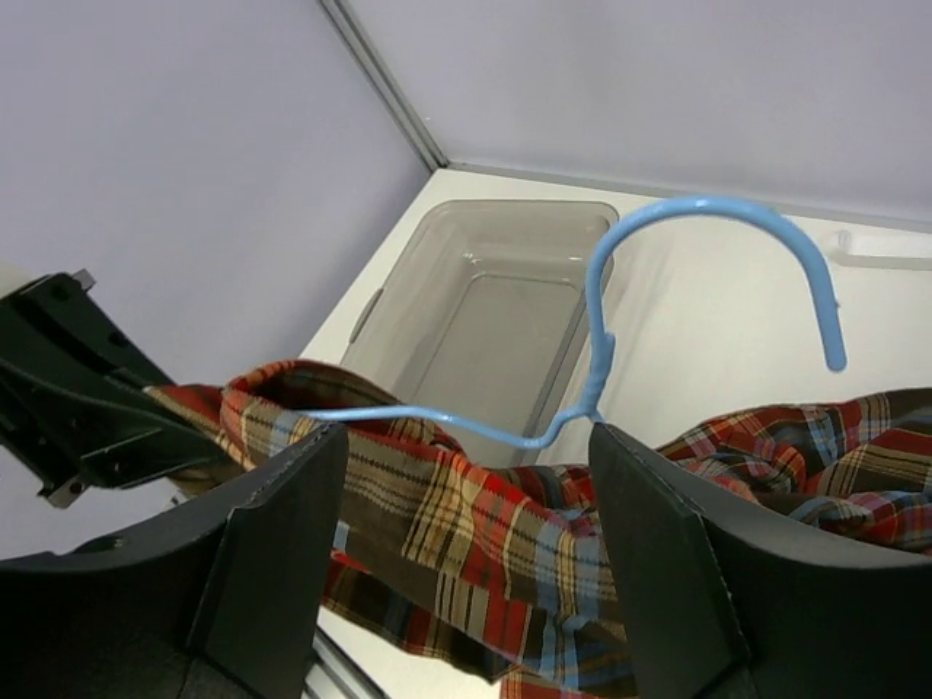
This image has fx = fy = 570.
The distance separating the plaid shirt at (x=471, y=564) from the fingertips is 85 mm.
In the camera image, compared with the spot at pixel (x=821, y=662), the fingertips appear higher.
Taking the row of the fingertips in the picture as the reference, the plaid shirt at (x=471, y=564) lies below it.
